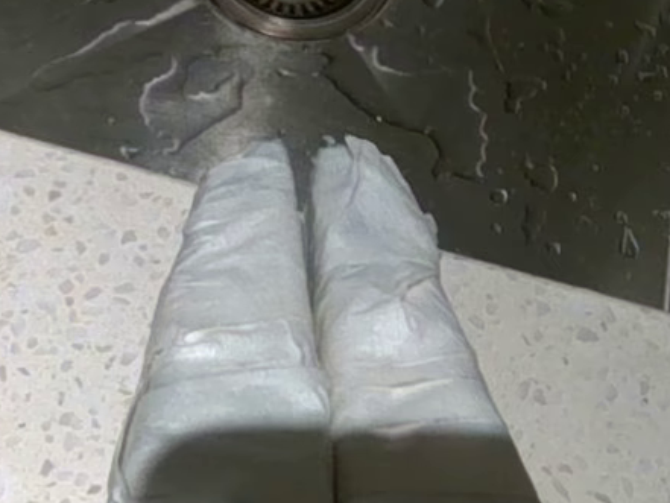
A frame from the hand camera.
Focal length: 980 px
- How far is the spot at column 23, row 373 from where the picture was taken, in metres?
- about 0.222 metres
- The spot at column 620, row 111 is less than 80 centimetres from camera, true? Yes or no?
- yes
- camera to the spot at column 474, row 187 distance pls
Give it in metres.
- about 0.527 metres
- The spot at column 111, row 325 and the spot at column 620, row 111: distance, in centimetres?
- about 39.9 centimetres
